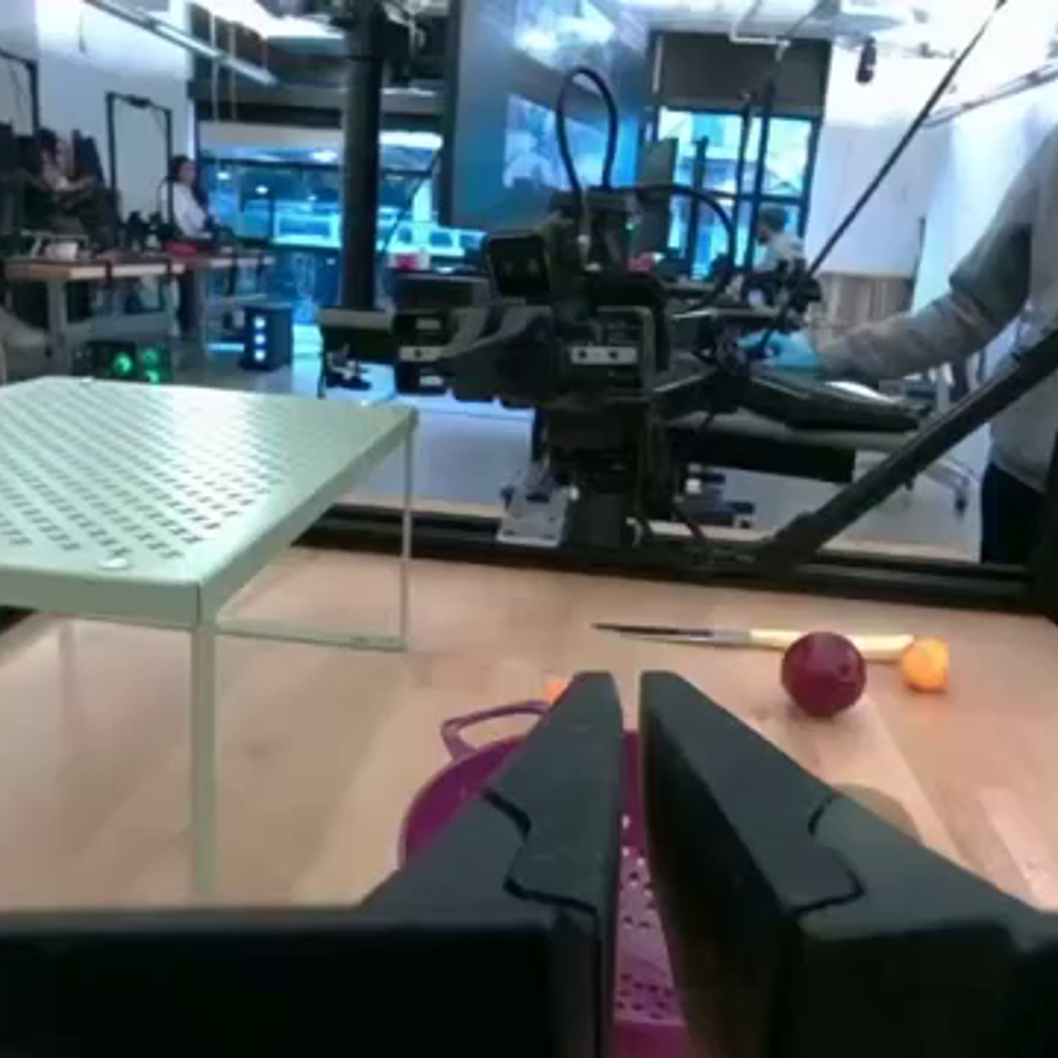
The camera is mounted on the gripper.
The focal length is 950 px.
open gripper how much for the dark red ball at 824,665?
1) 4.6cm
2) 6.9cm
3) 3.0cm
1)
